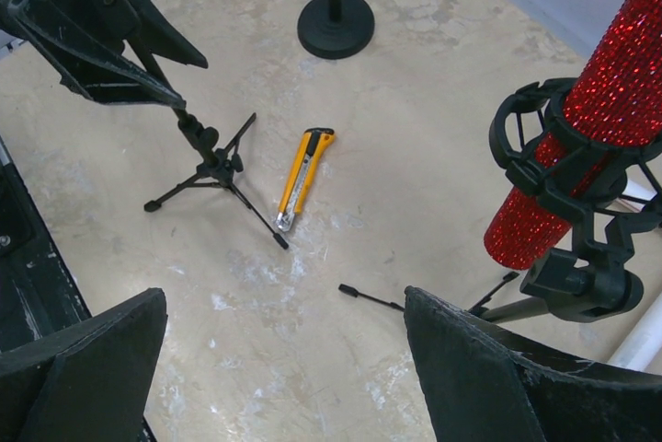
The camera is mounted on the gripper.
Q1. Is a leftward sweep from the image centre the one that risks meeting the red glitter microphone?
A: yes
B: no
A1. B

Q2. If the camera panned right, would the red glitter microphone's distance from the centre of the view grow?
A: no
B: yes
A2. A

